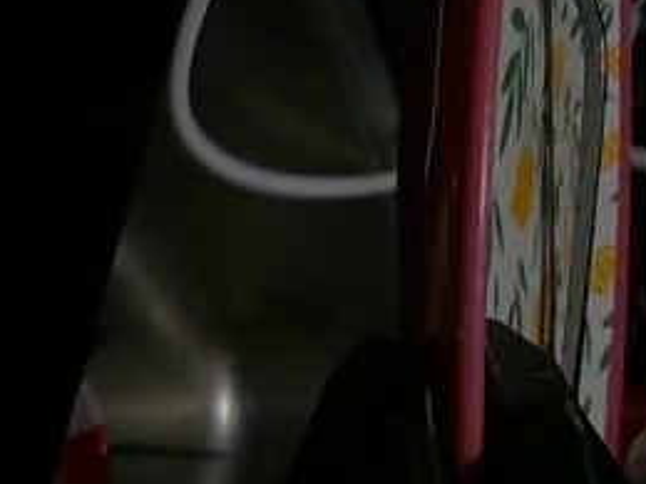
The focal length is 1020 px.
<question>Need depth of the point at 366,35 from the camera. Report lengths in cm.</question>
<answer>50.0</answer>
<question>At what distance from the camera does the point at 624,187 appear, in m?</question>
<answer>0.227</answer>
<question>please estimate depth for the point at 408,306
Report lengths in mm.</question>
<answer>93</answer>
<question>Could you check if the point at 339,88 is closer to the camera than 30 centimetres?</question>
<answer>No.</answer>
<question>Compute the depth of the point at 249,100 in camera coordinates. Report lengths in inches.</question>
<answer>20.7</answer>
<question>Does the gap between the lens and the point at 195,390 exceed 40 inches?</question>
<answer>No.</answer>
